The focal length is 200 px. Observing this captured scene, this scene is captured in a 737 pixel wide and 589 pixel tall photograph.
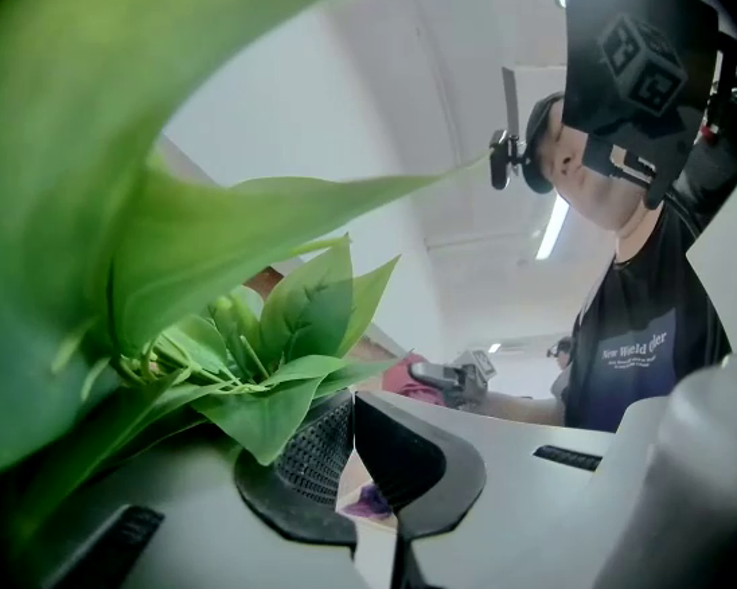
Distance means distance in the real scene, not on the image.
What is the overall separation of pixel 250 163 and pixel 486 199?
94.19 inches

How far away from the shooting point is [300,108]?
400mm

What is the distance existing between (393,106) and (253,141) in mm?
1667

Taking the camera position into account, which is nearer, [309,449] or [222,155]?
[309,449]

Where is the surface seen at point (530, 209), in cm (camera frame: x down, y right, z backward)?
(-93.6, 181.3, -187.0)

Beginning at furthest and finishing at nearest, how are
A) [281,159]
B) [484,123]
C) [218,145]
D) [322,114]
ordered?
[484,123] → [322,114] → [281,159] → [218,145]

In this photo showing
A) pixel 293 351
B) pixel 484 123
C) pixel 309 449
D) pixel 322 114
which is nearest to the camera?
pixel 309 449

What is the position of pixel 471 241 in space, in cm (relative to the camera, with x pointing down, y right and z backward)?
(-61.3, 120.1, -222.7)

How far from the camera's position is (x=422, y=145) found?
1592mm

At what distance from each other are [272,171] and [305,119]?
25.6cm

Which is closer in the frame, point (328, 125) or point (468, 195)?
point (328, 125)

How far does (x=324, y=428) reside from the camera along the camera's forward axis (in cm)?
7.7

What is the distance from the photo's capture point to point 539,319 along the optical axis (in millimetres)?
3040

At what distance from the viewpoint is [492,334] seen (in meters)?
3.29

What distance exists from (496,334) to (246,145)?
3.99 meters

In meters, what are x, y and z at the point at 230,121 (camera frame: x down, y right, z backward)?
(-0.288, -0.221, -0.231)

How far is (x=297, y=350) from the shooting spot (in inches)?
4.29

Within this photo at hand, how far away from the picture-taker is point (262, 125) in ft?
0.97

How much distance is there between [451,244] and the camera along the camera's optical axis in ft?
7.58

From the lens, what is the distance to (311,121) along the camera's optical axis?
1.454ft

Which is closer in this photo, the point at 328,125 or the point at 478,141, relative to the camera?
the point at 328,125

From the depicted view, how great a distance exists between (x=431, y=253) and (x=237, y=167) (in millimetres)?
2487

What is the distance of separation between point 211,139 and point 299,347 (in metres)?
0.34
